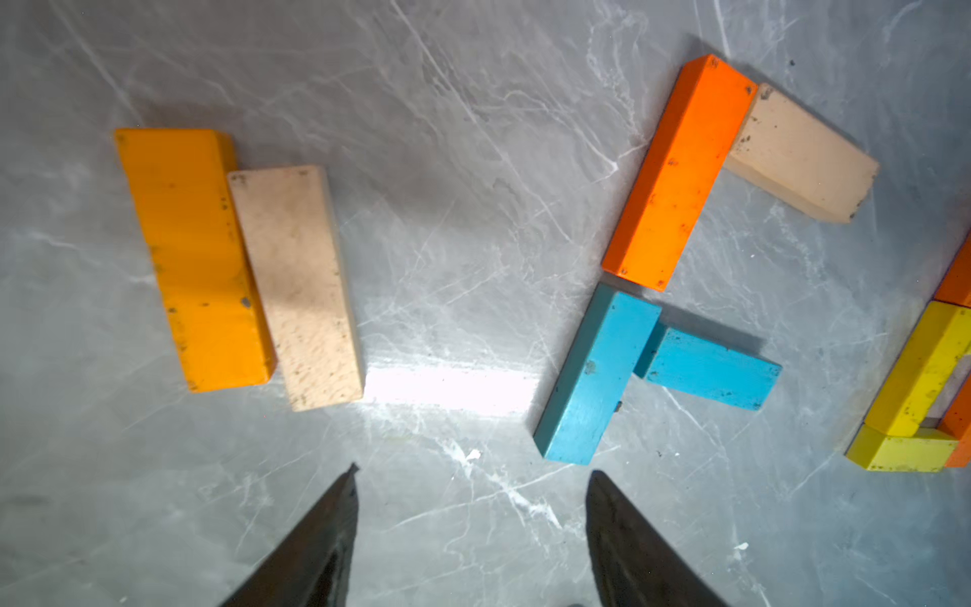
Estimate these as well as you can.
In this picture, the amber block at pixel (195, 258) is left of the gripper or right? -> Left, as far as I can tell.
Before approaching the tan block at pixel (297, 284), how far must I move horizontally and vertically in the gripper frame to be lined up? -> In the gripper's own frame, pointing the fingers straight at the tan block at pixel (297, 284) calls for a shift of 6.6 cm to the left and 3.5 cm up.
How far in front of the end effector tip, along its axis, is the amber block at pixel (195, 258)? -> It's 4.9 cm.
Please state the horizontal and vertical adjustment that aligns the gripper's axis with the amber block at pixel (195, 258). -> It's 9.7 cm to the left and 4.6 cm up.
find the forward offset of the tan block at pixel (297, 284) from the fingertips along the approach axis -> Roughly 5.4 cm ahead of the tips.
